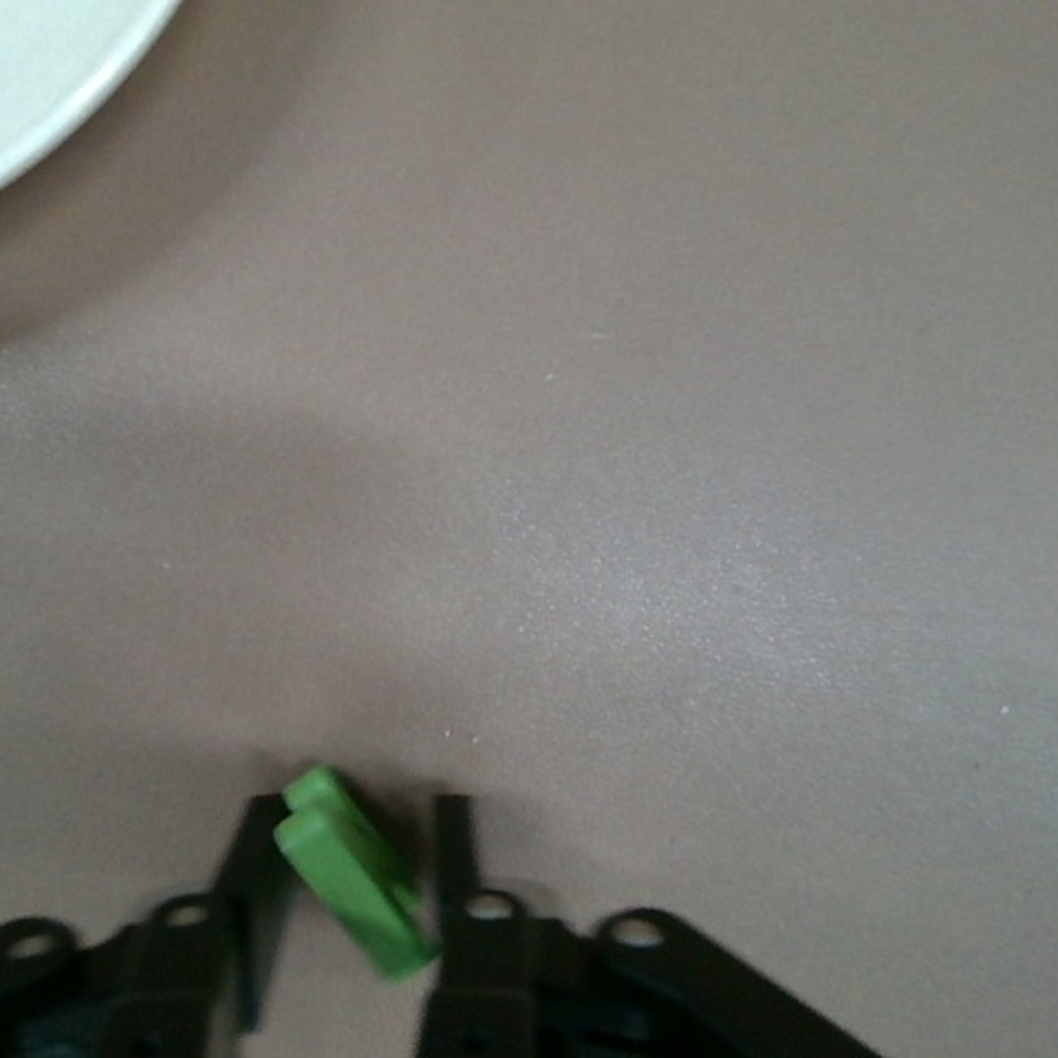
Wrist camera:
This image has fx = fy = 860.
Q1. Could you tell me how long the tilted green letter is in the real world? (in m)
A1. 0.037 metres

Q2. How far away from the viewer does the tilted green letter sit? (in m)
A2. 0.137 metres

